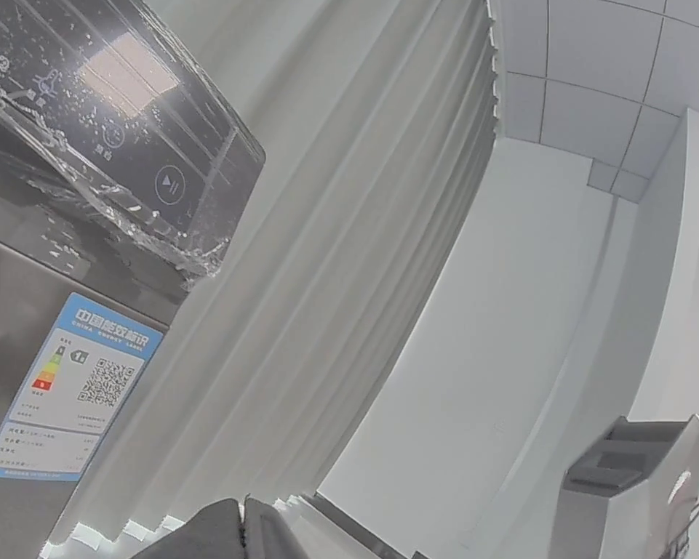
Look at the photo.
**Question:** How far into the scene is the surface at (17, 310), counting from the camera? Measure in meters.
**Answer:** 0.11

**Question:** Is the surface at (69, 60) nearer to the point the photo was taken from than the surface at (520, 303)?
**Answer:** Yes

**Question:** How much distance separates the camera from the surface at (537, 307)? Measure in meters.
**Answer:** 2.33

**Question:** how far away is the surface at (522, 487) from the camera in this shot
Measure in meters.
**Answer:** 2.01

**Question:** Work out how far the surface at (422, 463) is from the camera's viewpoint. Measure in meters.
**Answer:** 2.13

**Question:** What's the camera depth reading for the surface at (317, 120)? Measure in meters.
**Answer:** 0.88

